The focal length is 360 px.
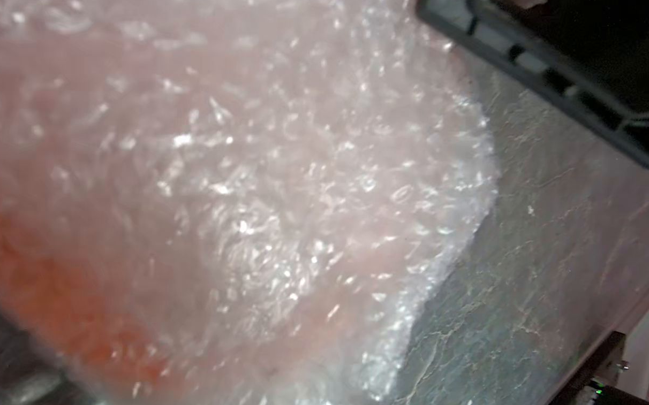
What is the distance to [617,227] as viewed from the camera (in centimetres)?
39.1

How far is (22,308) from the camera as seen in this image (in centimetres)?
7.6

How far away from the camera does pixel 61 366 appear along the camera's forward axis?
0.274 ft

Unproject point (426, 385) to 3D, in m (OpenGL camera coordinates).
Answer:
(0.057, -0.100, -0.214)

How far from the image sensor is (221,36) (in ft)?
0.26

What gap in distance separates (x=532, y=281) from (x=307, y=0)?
266 millimetres

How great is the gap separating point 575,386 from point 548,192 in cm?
21.7

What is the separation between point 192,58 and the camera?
74 mm

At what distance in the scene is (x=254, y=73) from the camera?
0.08m

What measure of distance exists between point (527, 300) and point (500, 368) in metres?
0.05

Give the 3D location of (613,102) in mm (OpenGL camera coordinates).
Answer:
(74, 24, -113)

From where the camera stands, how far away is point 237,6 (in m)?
0.08

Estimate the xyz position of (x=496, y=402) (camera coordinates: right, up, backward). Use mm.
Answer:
(125, -140, -285)

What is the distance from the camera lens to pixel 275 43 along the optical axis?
8.6 cm

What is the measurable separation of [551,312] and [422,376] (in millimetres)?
169

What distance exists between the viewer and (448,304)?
21.6 centimetres
